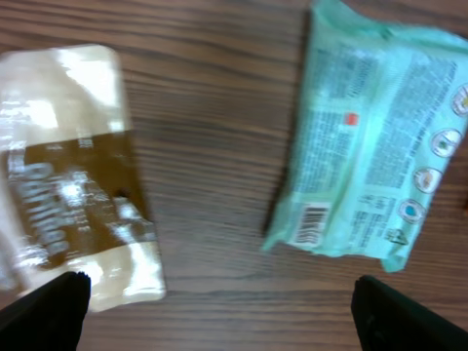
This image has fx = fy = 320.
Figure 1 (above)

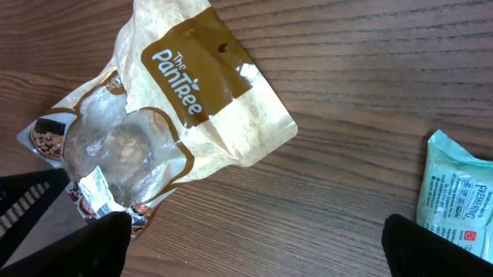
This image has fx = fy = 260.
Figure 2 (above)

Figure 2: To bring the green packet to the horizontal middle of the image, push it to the left.
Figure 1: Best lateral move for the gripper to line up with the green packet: right.
